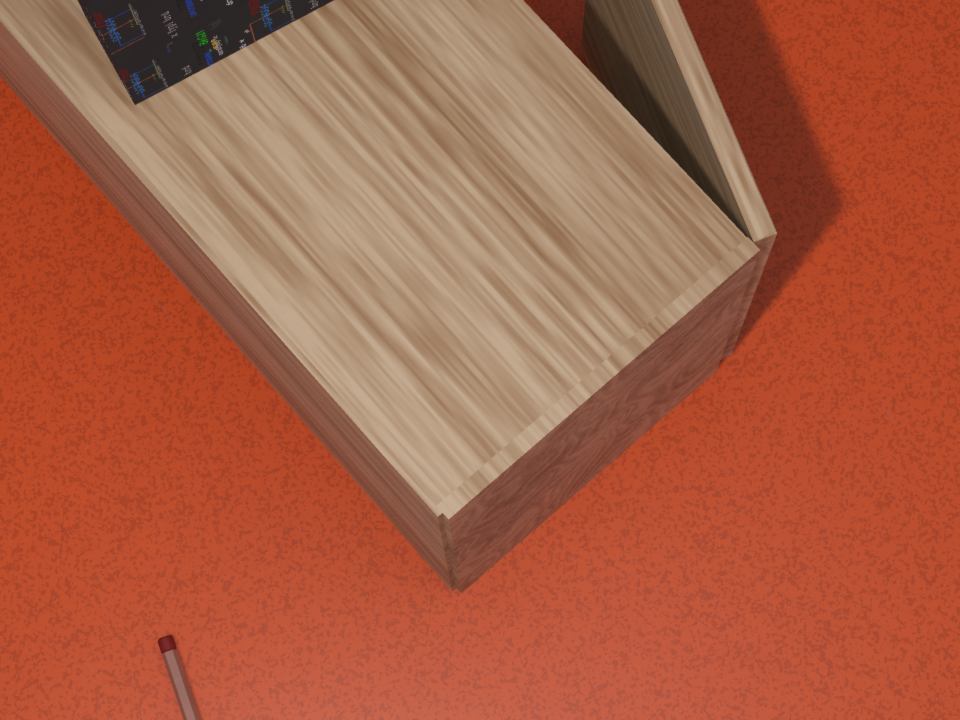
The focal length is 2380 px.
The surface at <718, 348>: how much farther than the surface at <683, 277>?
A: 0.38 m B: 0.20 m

B: 0.20 m

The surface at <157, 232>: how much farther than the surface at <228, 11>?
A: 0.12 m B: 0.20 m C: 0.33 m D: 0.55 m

B: 0.20 m

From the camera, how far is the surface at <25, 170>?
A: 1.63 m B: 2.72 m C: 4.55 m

A: 1.63 m

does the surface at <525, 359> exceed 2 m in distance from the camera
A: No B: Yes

A: No

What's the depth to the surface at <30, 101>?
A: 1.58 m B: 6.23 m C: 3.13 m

A: 1.58 m

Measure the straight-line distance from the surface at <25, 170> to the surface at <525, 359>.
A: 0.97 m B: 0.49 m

B: 0.49 m

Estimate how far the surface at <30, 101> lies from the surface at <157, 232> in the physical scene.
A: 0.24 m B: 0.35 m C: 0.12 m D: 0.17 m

D: 0.17 m

